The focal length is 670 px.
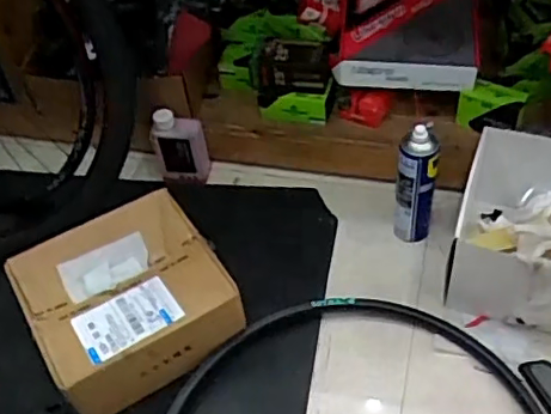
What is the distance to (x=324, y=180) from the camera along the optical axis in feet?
4.330

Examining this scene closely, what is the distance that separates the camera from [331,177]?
1.315m

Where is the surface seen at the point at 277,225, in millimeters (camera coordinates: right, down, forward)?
(6, 35, 1255)

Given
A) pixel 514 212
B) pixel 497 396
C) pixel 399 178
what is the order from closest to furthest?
1. pixel 497 396
2. pixel 399 178
3. pixel 514 212

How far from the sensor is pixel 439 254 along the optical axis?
1.179 metres

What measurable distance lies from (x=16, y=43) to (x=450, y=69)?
76.9 cm

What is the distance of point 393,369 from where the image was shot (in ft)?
3.388

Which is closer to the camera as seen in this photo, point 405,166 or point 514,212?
point 405,166

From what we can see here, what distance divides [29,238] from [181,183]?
29.0cm

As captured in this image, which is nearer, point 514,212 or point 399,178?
point 399,178

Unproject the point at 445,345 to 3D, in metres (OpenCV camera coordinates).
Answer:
(0.269, 0.219, 1.034)

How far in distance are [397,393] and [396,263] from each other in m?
0.258

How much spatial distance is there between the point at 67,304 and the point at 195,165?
0.393 metres

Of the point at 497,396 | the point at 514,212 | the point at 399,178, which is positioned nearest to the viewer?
the point at 497,396

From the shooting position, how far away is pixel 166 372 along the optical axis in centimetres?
100.2

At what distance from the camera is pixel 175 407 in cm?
100.0

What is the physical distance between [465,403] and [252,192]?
22.28 inches

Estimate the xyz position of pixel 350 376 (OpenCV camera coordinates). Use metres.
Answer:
(0.119, 0.266, 1.036)

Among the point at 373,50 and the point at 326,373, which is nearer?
the point at 326,373

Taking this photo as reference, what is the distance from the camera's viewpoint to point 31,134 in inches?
54.83

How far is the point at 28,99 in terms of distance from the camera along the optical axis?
1349mm

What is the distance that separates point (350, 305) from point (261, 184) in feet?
1.186

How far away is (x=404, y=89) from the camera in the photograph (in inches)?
47.31
